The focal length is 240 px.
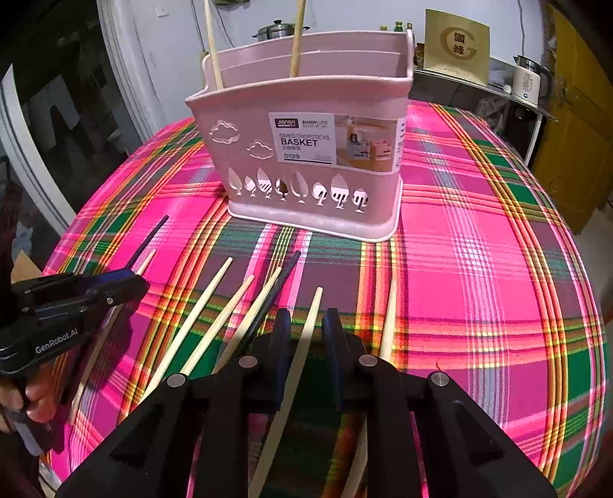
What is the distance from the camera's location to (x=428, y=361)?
0.106 meters

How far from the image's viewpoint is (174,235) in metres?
0.197

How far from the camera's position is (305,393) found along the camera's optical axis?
0.353ft

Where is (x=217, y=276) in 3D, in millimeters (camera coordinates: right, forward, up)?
(-62, 159, -14)

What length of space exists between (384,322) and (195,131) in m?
0.477

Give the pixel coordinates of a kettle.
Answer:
(528, 80)

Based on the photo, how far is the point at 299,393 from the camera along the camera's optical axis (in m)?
0.108

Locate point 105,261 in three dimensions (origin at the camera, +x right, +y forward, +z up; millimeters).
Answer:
(-223, 193, -5)

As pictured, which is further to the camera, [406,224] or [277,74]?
[406,224]

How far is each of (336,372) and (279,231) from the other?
127mm

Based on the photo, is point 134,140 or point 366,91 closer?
point 366,91

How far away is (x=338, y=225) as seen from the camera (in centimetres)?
16.5

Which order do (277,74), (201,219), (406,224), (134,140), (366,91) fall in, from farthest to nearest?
1. (134,140)
2. (201,219)
3. (406,224)
4. (277,74)
5. (366,91)

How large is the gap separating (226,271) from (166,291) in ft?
0.176

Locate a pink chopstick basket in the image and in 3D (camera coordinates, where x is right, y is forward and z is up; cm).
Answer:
[306, 153], at (0.1, 12.9, 6.1)

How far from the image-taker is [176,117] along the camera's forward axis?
35.65 inches

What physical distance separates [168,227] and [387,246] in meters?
0.201

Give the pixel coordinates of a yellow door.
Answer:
[575, 145]

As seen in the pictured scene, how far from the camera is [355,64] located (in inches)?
4.24

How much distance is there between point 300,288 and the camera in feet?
0.482
